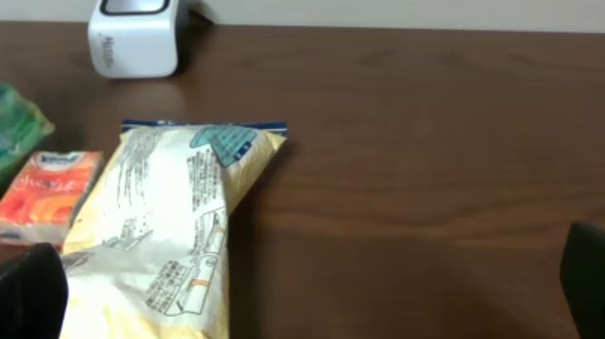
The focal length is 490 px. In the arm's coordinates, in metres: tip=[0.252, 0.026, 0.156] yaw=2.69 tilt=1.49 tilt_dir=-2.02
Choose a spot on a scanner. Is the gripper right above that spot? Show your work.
Scanner: at (138, 20)
Going straight down, the gripper lands: below the picture
Error right in the picture ≈ -0.166 m
Error up in the picture ≈ 0.393 m
Picture right, in the arm's axes = (cos(yaw), sin(yaw)) = (cos(2.69), sin(2.69)) = (-0.900, 0.436)
Picture up, in the arm's axes = (-sin(yaw), cos(yaw)) = (-0.436, -0.900)
Move = error right * picture right + error up * picture up = -0.166 * (-0.900, 0.436) + 0.393 * (-0.436, -0.900) = (-0.022, -0.426) m
New position = tip + move = (0.252, 0.026) + (-0.022, -0.426) = (0.230, -0.400) m
Distance to move = sqrt((-0.022)^2 + (-0.426)^2) = 0.427 m
Lined up (within 0.02 m)? 0.427 >= 0.02, so no
